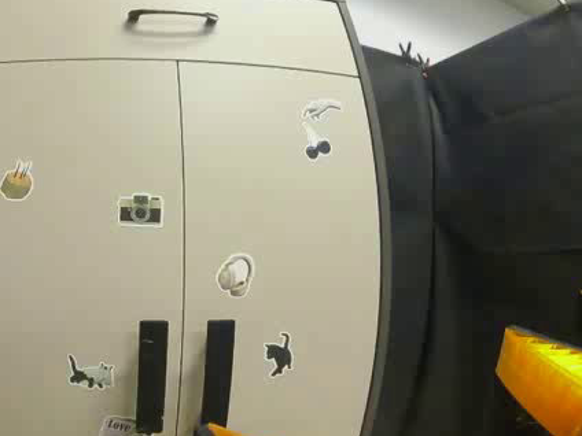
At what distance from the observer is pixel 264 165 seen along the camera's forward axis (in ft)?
1.738

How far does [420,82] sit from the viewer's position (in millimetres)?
1357

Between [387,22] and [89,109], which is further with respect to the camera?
[387,22]

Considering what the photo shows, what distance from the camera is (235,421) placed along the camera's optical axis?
19.02 inches

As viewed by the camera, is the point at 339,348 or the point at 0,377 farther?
the point at 339,348

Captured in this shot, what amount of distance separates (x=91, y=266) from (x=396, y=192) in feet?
3.185

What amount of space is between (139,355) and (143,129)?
0.286 metres

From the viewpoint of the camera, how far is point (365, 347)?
21.77 inches

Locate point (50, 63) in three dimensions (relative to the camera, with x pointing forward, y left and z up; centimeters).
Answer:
(44.9, 27.1, 21.9)

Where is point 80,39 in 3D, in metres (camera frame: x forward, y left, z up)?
(0.470, 0.240, 0.261)

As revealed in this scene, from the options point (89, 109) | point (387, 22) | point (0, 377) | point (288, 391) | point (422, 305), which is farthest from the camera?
point (387, 22)

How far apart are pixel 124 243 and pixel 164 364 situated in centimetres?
15.4

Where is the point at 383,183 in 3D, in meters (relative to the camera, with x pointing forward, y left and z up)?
(0.582, -0.127, 0.051)

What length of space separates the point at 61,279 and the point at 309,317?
0.963 ft

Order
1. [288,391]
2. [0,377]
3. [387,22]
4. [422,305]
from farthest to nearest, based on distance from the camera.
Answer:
[387,22], [422,305], [288,391], [0,377]

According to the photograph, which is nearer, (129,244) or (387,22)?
(129,244)

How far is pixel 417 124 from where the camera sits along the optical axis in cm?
131.6

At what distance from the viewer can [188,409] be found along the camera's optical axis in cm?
46.3

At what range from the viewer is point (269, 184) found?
529 millimetres

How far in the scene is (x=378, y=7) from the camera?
154.0 cm

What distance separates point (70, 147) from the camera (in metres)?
0.443

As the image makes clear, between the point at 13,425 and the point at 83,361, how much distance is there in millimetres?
127

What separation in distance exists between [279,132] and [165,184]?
16.2 cm
